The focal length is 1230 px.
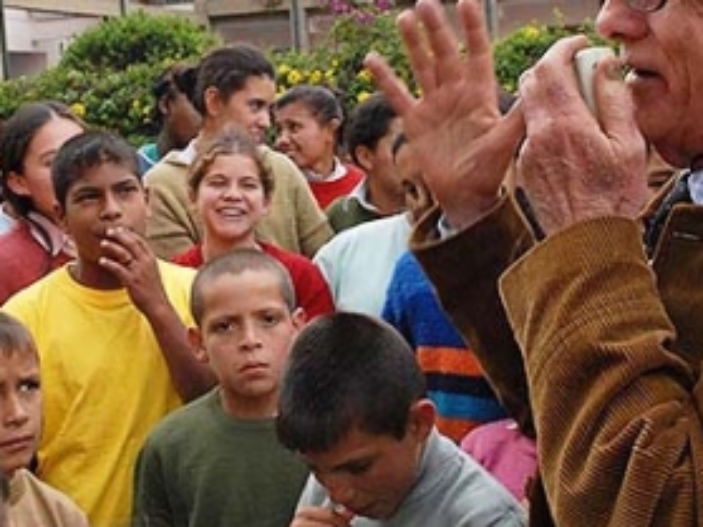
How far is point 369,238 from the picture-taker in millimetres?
3762

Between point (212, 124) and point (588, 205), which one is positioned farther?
point (212, 124)

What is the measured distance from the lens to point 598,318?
4.64ft

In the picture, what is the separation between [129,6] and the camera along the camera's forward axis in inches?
928

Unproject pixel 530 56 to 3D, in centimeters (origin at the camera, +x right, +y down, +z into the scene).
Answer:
(185, -215, 1293)

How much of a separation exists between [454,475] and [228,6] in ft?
74.5

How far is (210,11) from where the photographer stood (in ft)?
79.9

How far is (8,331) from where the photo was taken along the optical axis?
282 cm

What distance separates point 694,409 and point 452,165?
1.53 feet

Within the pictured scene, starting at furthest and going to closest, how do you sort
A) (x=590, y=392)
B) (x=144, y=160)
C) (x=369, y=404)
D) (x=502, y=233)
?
1. (x=144, y=160)
2. (x=369, y=404)
3. (x=502, y=233)
4. (x=590, y=392)

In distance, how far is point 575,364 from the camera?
1.42 m

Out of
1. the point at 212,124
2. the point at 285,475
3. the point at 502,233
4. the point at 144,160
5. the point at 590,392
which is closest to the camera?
the point at 590,392

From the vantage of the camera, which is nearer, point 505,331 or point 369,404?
point 505,331

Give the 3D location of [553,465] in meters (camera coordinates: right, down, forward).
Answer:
(0.23, 0.23, 1.44)

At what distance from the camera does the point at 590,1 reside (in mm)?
24197

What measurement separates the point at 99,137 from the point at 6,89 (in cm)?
865

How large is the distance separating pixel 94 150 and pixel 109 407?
79 centimetres

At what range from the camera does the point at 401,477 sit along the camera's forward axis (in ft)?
8.26

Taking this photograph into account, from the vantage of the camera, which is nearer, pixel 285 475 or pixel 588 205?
pixel 588 205

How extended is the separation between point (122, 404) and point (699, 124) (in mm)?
2075

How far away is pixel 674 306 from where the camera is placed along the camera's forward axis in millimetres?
1562

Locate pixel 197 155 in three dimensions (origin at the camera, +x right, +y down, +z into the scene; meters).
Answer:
(-0.60, -0.42, 4.78)

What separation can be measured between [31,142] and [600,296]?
3.19 metres
